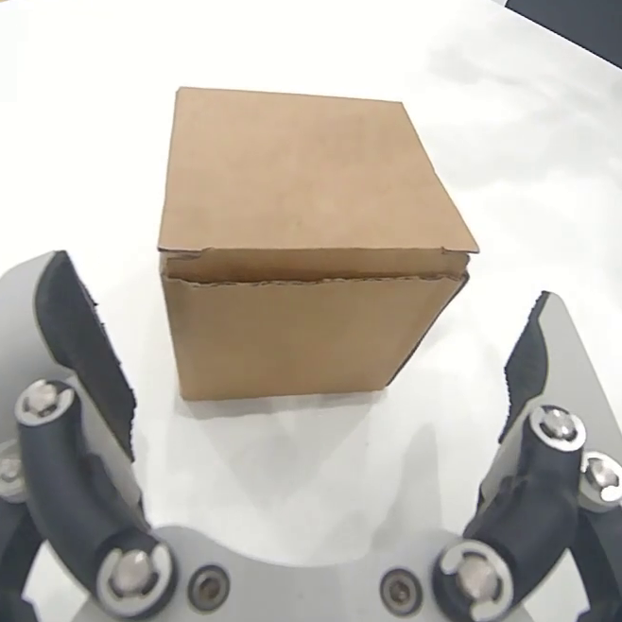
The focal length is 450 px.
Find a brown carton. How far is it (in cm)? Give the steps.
Position in the image: (313, 235)
Endpoints: (160, 241), (467, 261)
Apparent span = √((467 − 160)² + (261 − 241)²) = 308 px
Actual span ≈ 8.2 cm
Depth = focal length × actual span / apparent span = 450 × 8.2 / 308 = 12.0 cm
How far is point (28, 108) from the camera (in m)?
0.264
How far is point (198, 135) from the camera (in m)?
0.137
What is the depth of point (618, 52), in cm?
82.9
